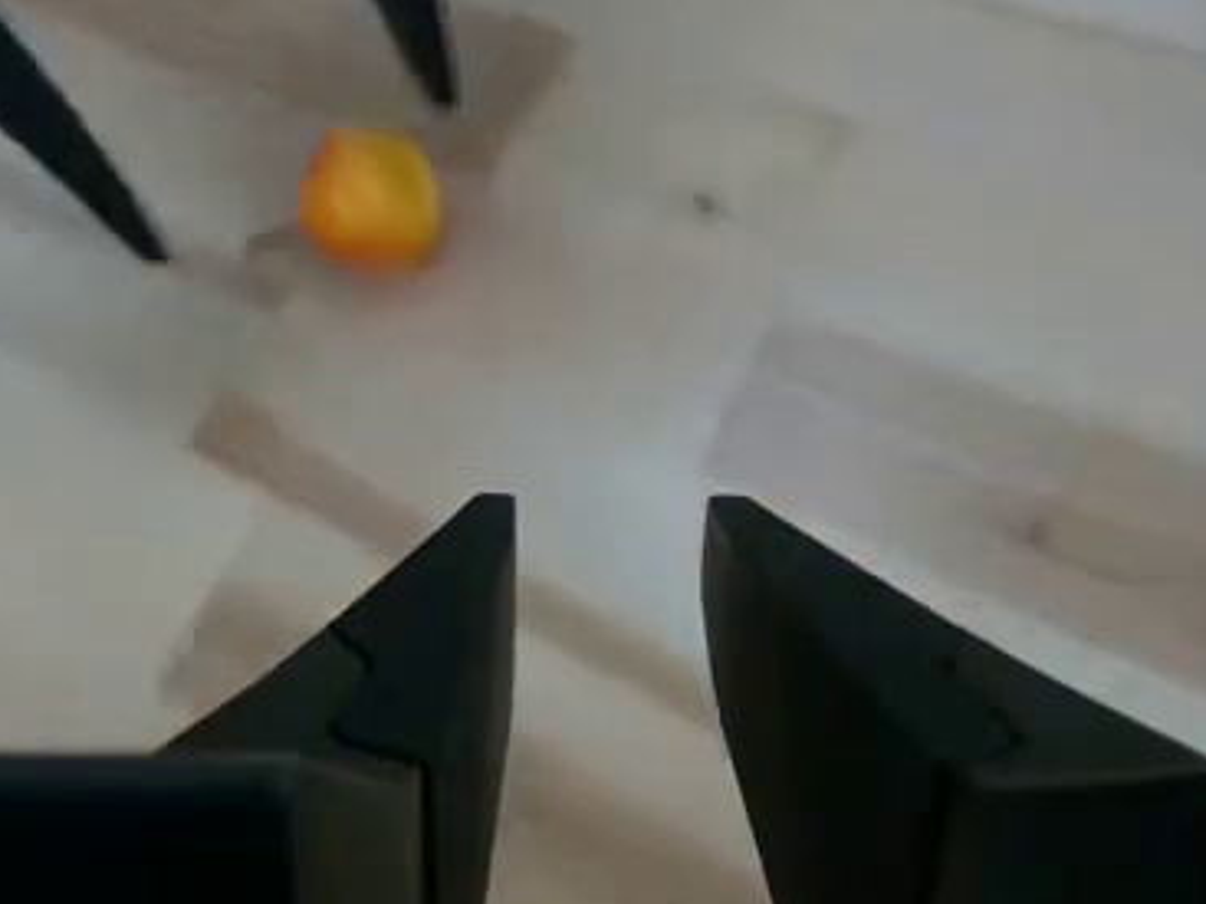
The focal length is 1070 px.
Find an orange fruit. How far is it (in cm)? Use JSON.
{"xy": [372, 202], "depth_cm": 22.1}
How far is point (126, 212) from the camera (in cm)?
20.8
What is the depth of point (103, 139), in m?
0.28
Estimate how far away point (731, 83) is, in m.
0.25
